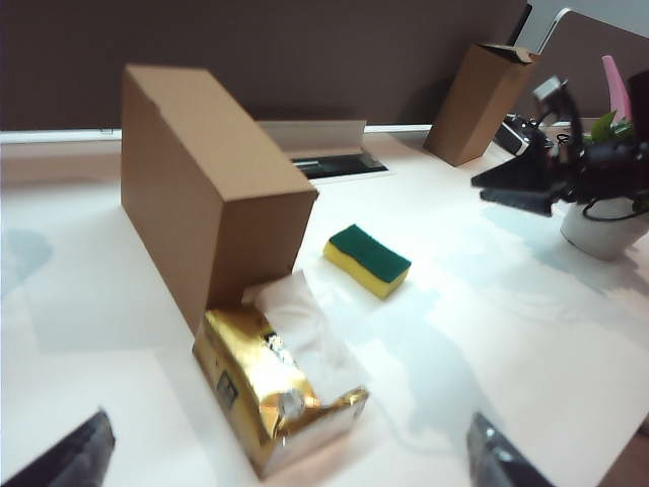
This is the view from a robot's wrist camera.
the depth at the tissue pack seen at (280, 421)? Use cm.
~35.3 cm

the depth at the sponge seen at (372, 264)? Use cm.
~59.9 cm

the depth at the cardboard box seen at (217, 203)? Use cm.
~35.6 cm

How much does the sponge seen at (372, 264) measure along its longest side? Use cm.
~10.8 cm

